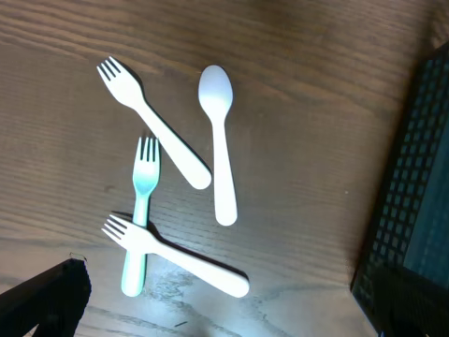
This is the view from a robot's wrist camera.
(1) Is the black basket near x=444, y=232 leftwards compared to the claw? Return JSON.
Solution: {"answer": false}
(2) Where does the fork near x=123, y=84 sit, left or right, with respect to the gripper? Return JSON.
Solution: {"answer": "left"}
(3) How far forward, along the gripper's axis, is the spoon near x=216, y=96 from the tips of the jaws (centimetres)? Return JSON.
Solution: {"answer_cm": 23.1}
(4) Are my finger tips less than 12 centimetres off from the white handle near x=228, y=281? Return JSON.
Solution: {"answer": false}
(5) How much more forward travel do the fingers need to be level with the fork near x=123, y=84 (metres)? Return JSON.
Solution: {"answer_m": 0.231}
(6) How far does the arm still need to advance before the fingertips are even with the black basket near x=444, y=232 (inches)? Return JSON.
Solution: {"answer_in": 7.3}
